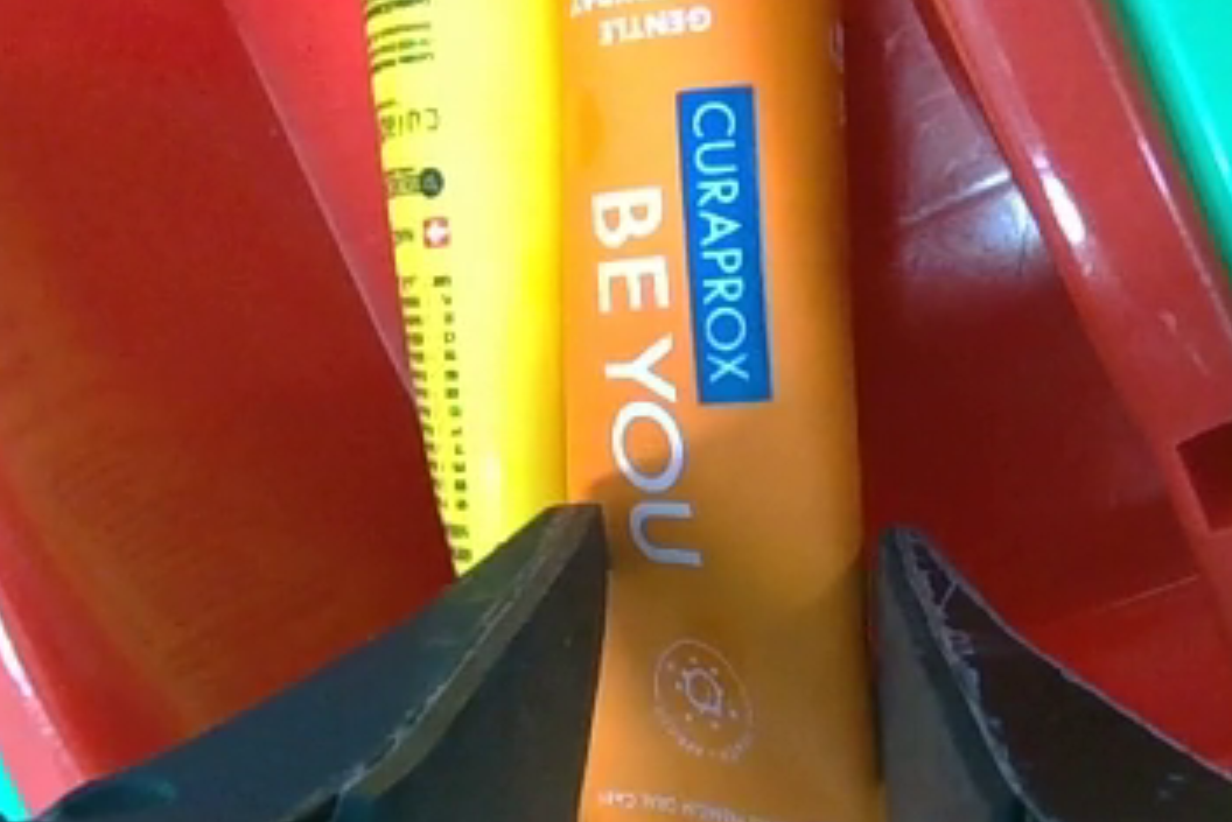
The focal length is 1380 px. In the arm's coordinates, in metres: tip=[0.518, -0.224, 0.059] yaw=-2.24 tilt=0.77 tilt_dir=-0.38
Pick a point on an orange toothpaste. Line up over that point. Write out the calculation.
Orange toothpaste: pixel (705, 267)
Spot straight below the gripper: (733, 548)
Gap right in the picture ≈ 0.002 m
Gap up in the picture ≈ 0.031 m
Picture right, in the arm's axes = (cos(yaw), sin(yaw)) = (cos(-2.24), sin(-2.24)) = (-0.620, -0.784)
Picture up, in the arm's axes = (-sin(yaw), cos(yaw)) = (0.784, -0.620)
Move = gap right × picture right + gap up × picture up = 0.002 × (-0.620, -0.784) + 0.031 × (0.784, -0.620) = (0.023, -0.021) m
Target = tip + move = (0.518, -0.224) + (0.023, -0.021) = (0.541, -0.245) m
Distance to move = √(0.023² + (-0.021)²) = 0.031 m
Lined up already (within 0.02 m)? 0.031 ≥ 0.02, so no
